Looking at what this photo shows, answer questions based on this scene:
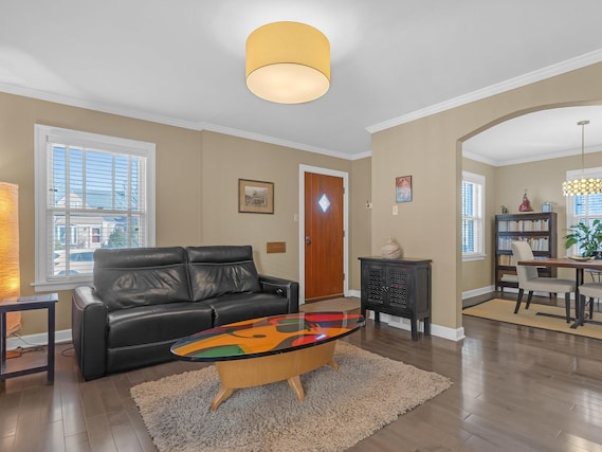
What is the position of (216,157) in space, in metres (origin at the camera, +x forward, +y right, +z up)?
(4.40, -1.09, 0.89)

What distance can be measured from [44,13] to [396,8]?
2.20m

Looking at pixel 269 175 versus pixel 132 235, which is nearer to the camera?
pixel 132 235

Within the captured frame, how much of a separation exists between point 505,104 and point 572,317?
298 centimetres

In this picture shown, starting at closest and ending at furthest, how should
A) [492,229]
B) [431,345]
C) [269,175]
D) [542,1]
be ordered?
1. [542,1]
2. [431,345]
3. [269,175]
4. [492,229]

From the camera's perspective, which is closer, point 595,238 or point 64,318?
point 64,318

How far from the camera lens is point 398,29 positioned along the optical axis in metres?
2.27

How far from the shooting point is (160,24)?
2.27 metres

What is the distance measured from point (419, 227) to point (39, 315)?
13.2 ft

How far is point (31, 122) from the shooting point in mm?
3302

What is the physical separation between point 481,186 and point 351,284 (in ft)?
9.70

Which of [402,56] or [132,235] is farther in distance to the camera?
[132,235]

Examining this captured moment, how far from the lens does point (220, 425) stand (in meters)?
1.95

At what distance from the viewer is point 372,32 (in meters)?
2.31

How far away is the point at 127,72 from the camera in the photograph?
294 centimetres

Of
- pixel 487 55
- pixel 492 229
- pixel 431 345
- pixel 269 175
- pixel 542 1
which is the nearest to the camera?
pixel 542 1

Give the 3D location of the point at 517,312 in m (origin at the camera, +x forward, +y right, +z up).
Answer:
(4.55, 2.93, -1.17)

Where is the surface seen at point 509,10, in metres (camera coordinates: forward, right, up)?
(2.08, 1.29, 1.33)

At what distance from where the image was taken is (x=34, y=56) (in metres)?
2.69

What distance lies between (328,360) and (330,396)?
27 centimetres

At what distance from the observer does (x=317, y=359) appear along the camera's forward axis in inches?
92.4

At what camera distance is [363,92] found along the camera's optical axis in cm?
330

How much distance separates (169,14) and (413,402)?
292cm
